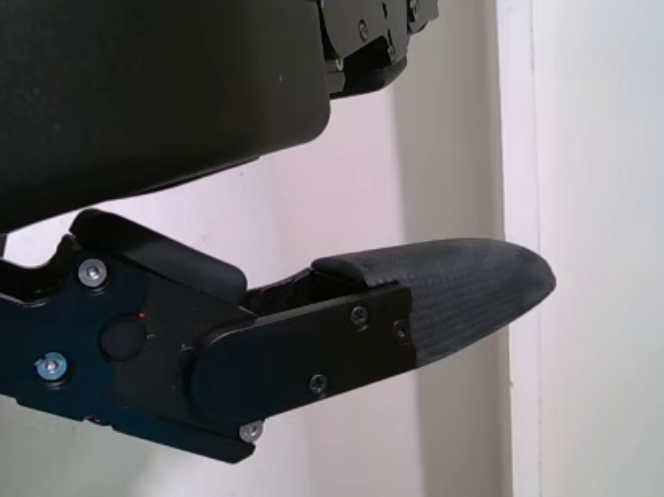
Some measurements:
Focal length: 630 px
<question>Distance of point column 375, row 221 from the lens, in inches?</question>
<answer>Roughly 20.3 inches.</answer>
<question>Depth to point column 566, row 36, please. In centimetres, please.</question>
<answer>Roughly 46.4 centimetres.</answer>
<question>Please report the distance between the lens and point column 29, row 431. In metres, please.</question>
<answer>Roughly 0.203 metres.</answer>
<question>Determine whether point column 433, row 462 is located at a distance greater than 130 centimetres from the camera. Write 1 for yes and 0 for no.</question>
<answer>0</answer>
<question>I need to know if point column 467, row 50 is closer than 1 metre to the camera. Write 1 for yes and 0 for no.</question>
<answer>1</answer>
